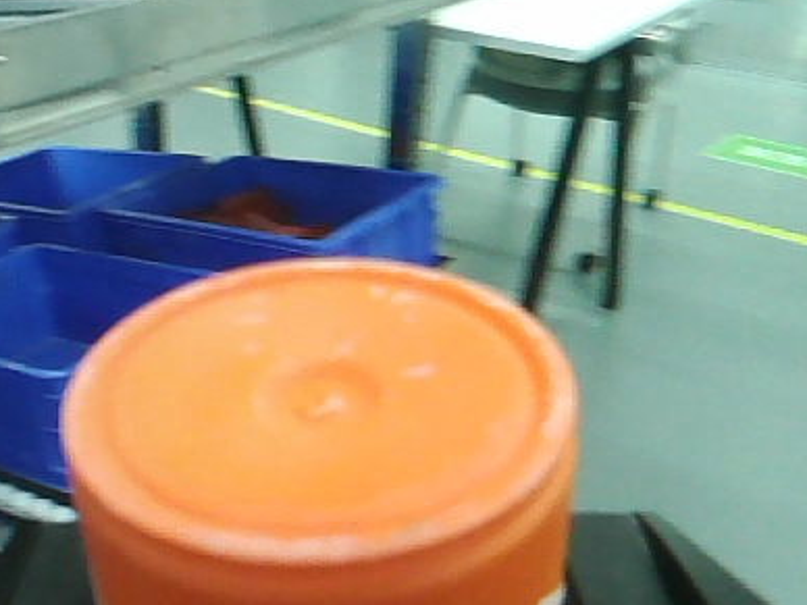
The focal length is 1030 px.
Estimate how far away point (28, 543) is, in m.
0.107
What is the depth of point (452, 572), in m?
0.075
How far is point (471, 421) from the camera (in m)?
0.083
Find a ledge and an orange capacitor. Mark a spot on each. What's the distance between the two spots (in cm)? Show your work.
Ledge: pixel (73, 59), depth ≈ 88.9 cm
Orange capacitor: pixel (325, 524), depth ≈ 7.5 cm
Difference across the image ≈ 31.4 cm
Depth difference = 88.9 − 7.5 = 81.4 cm
Total distance = √(difference across the image² + depth difference²) = √(31.4² + 81.4²) = 87.2 cm
